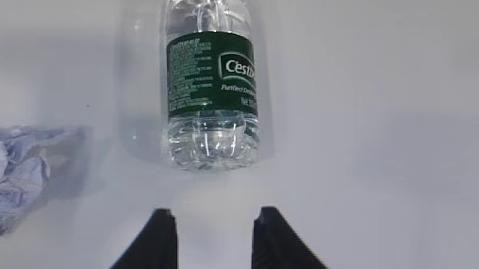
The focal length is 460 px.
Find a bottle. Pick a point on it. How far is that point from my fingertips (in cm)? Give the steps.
Where the fingertips would meet: at (213, 221), depth ~ 12.1 cm
Bottle: at (212, 107), depth ~ 28.4 cm
Forward = object depth - fingertip depth = 28.4 - 12.1 = 16.3 cm
Right of the fingertips ~ -0.2 cm
Down from the fingertips ~ -3.6 cm
Total distance = sqrt(forward**2 + right**2 + down**2) = sqrt(16.3**2 + (-0.2)**2 + (-3.6)**2) = 16.7 cm
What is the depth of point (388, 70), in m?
0.372
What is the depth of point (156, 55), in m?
0.350
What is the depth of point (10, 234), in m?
0.303
